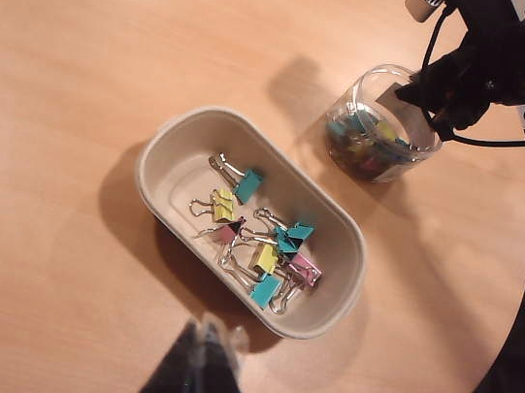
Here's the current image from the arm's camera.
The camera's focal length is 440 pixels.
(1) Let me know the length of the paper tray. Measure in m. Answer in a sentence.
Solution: A ruler laid along the paper tray would read about 0.190 metres.
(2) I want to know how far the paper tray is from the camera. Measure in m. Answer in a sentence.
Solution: From the lens, the paper tray is about 0.370 metres away.
